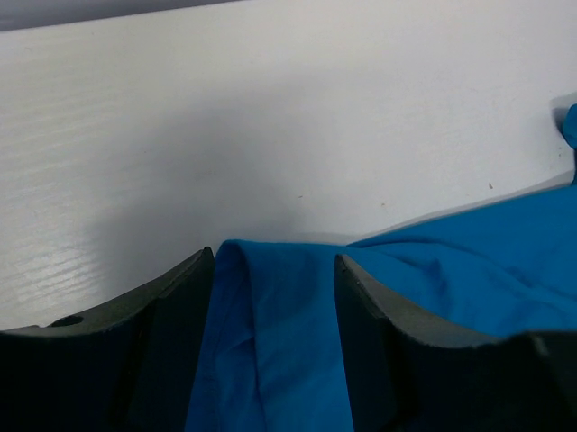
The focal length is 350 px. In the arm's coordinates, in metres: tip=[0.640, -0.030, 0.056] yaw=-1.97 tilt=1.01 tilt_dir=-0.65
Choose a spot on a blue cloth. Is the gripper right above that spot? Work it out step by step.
Blue cloth: at (491, 269)
Going straight down, the gripper lands at: (256, 258)
Gap right in the image: about 0.162 m
Gap up in the image: about -0.009 m
Image right, in the arm's axes = (cos(yaw), sin(yaw)) = (cos(-1.97), sin(-1.97)) = (-0.389, -0.921)
Image up, in the arm's axes = (-sin(yaw), cos(yaw)) = (0.921, -0.389)
Move = gap right * image right + gap up * image up = 0.162 * (-0.389, -0.921) + (-0.009) * (0.921, -0.389) = (-0.071, -0.146) m
Target = tip + move = (0.640, -0.030) + (-0.071, -0.146) = (0.569, -0.176) m
Distance to move = sqrt((-0.071)^2 + (-0.146)^2) = 0.162 m
Lined up (within 0.02 m)? 0.162 >= 0.02, so no
